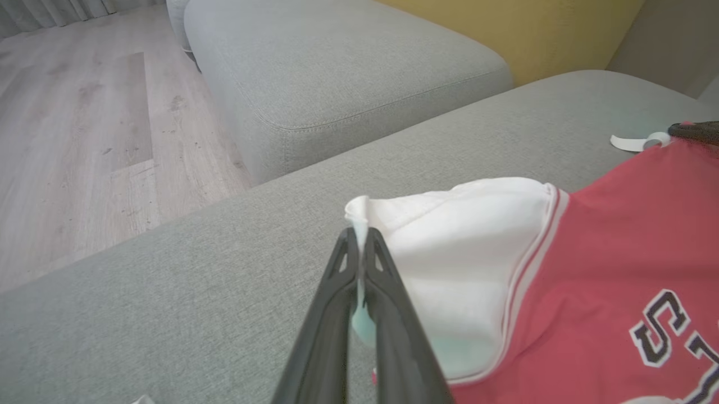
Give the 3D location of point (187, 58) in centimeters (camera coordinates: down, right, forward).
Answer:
(-84.5, -93.5, 145.1)

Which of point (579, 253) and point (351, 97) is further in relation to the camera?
point (351, 97)

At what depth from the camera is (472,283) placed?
0.132m

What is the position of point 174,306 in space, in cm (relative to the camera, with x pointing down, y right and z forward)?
(6.4, -12.8, 18.7)

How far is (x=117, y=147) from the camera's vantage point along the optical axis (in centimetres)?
93.7

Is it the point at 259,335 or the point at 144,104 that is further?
the point at 144,104

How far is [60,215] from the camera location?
737 mm

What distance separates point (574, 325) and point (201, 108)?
52.00 inches

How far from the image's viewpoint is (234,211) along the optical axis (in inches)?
10.12

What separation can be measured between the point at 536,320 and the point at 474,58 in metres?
0.552

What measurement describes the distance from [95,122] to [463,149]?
4.700 ft

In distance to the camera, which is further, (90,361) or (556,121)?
(556,121)

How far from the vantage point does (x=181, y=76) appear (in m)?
1.306

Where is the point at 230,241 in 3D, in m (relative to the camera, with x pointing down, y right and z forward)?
(0.023, -0.107, 0.227)

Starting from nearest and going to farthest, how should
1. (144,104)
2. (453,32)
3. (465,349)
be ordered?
(465,349)
(453,32)
(144,104)

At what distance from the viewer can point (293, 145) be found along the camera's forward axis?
416mm

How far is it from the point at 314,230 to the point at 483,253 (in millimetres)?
134

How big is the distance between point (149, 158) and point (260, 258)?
95.1cm

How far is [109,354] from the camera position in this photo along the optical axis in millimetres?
167

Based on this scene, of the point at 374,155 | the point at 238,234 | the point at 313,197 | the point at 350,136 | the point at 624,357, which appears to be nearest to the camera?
the point at 624,357

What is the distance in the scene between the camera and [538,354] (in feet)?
0.499

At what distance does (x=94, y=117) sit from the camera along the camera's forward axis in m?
1.078

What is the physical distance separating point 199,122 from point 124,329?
1055 millimetres
